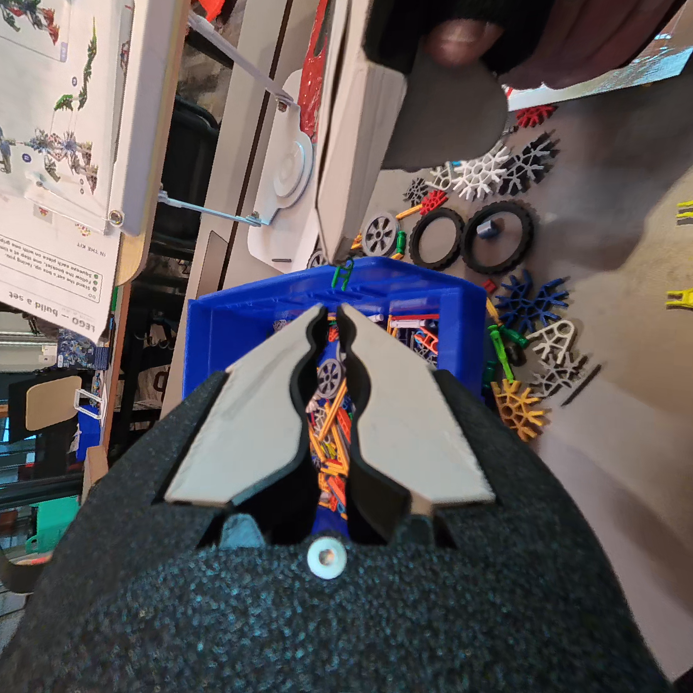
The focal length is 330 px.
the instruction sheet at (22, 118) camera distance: 10.4 inches.
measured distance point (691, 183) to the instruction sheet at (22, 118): 17.9 inches.
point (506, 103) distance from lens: 4.5 inches.
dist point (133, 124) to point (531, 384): 13.1 inches.
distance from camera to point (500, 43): 3.9 inches.
